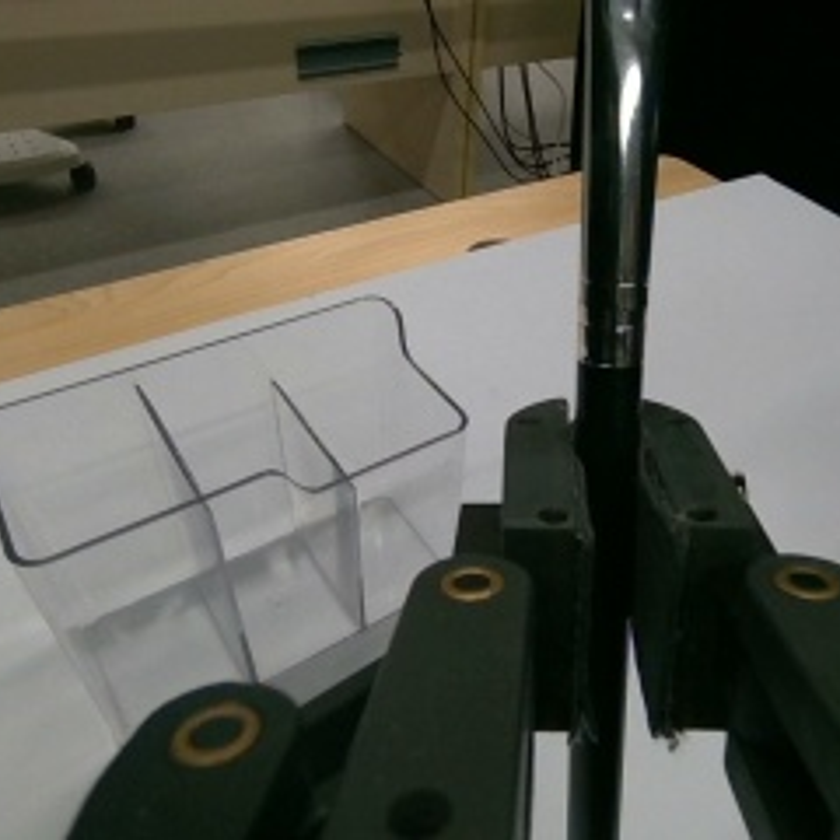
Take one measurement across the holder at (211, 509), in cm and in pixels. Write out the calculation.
Actual span ≈ 12.4 cm
Edges: (25, 589), (461, 459)
Span in pixels = √((461 - 25)² + (589 - 459)²) = 455 px
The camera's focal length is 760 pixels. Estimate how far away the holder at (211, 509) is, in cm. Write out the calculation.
Distance = focal length · actual span / span in pixels = 760 · 12.4 / 455 = 20.7 cm
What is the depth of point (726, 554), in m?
0.077
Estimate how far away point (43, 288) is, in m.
1.424
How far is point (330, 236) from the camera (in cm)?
52.6
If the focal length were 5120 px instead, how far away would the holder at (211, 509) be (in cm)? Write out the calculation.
Distance = focal length · actual span / span in pixels = 5120 · 12.4 / 455 = 139.5 cm
